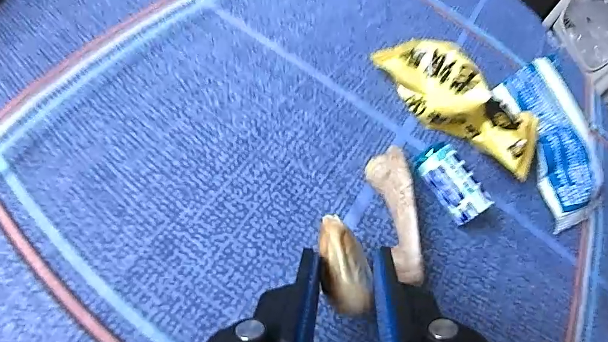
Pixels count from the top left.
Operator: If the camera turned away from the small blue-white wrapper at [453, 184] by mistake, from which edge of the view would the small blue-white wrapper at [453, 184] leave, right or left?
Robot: right
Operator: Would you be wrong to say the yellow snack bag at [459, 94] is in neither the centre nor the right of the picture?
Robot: yes
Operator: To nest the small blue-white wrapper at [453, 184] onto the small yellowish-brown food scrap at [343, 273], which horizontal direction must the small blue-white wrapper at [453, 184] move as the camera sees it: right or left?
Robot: left
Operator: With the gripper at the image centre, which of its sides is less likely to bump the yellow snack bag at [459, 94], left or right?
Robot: left
